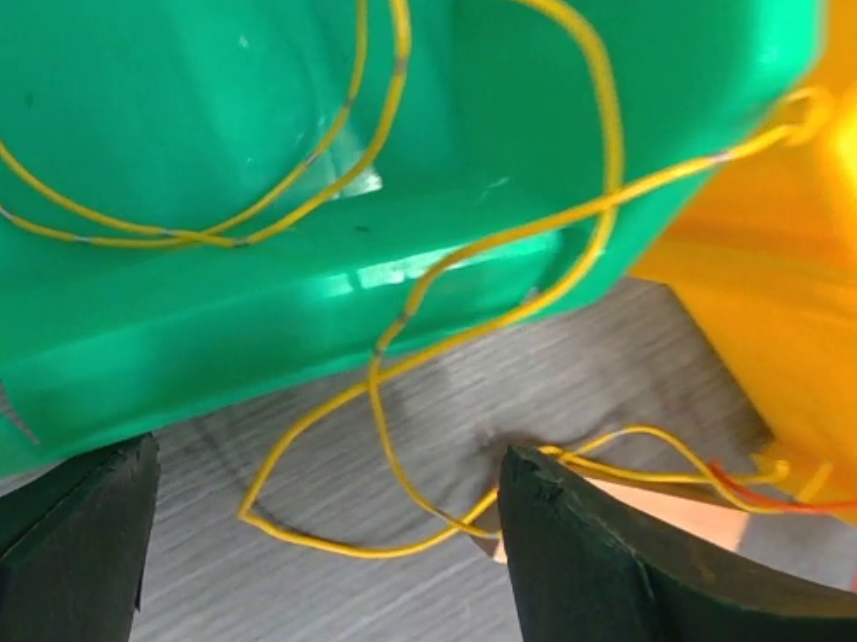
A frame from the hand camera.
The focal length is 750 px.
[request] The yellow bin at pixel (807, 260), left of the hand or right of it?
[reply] right
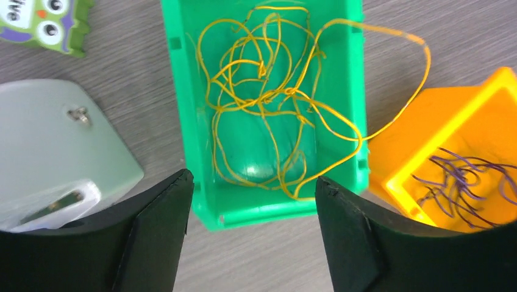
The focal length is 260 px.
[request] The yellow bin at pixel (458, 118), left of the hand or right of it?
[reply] right
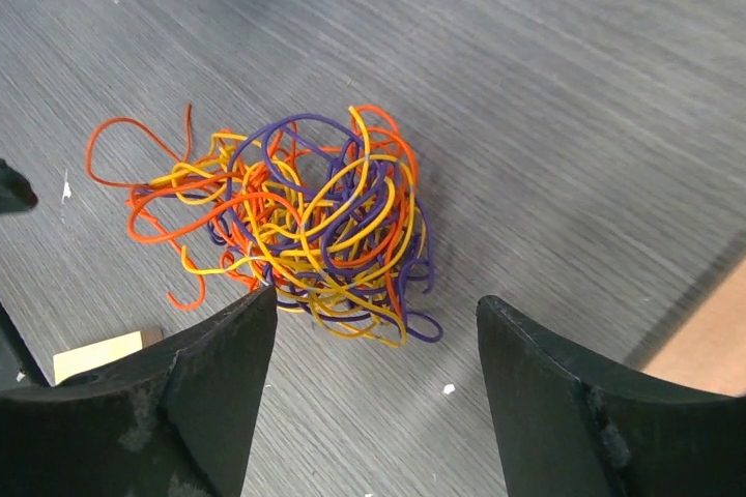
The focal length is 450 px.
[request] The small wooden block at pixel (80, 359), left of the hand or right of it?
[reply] left
